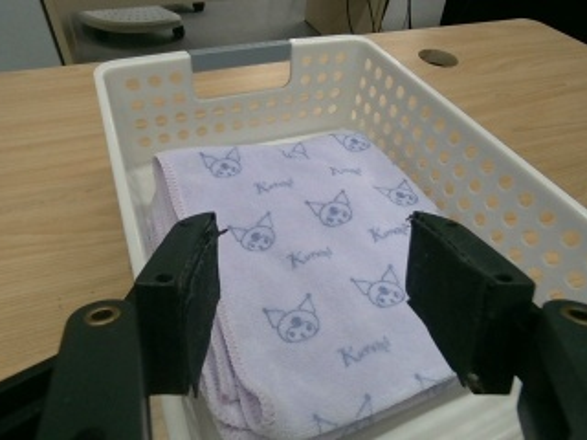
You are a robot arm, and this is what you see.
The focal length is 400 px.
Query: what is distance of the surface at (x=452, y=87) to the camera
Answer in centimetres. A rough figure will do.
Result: Approximately 46 centimetres.
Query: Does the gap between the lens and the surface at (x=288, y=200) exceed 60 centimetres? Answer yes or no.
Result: no
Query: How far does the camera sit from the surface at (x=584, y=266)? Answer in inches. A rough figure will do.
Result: It's roughly 8 inches from the lens.
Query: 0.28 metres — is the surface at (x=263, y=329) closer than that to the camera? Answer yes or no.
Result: yes
